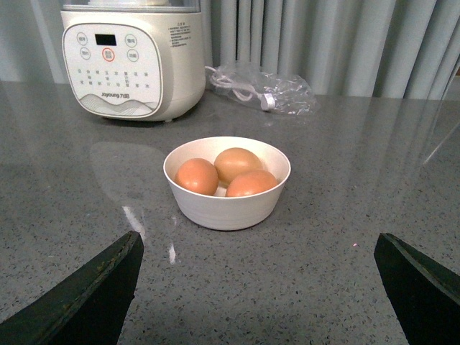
how far left or right do the fingers have to go to be in line with the white bowl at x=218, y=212
(Unit: cm) Leave out the unit. Use signs: + is right.
-1.9
gripper pushed 21 cm where it points... still short of the egg at x=197, y=176? Return a boolean.
false
Find the left/right offset of the egg at x=197, y=176 relative to the tips of the gripper. (Unit: cm) Leave out the unit. Count right as positive.
-3.9
How far past the fingertips, in the pointing direction, is the white bowl (cm)? Leave out the unit.
11.2
